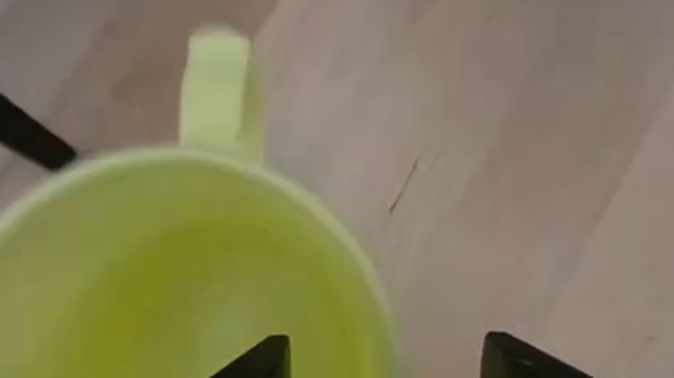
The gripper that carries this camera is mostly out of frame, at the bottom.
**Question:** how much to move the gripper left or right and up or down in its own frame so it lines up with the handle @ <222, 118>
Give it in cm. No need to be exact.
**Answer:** It's 3 cm to the left and 5 cm up in the gripper's frame.

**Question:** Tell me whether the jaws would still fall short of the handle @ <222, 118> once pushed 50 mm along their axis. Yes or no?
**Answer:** no

